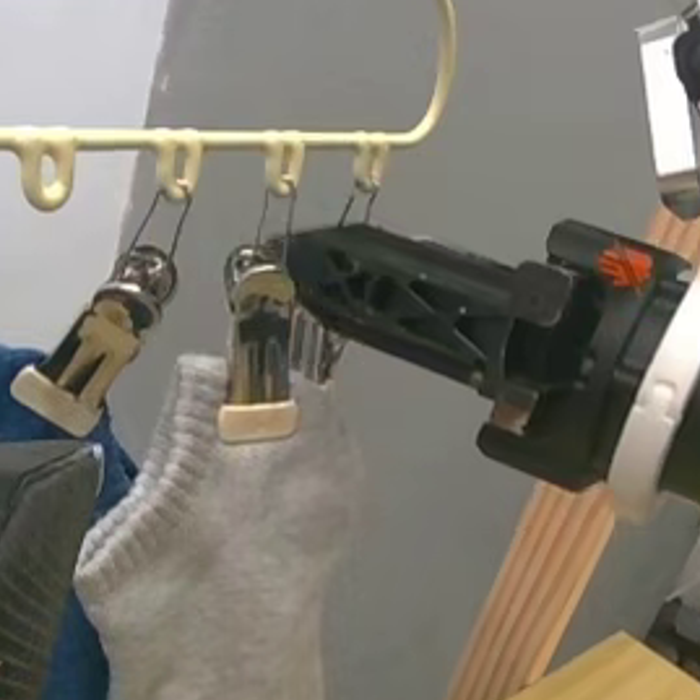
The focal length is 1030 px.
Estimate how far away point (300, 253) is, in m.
0.243
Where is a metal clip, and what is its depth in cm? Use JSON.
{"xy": [66, 386], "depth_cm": 22.5}
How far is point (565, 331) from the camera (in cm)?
22.7
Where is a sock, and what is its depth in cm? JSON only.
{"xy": [204, 573], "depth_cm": 27.3}
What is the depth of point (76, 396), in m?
0.227
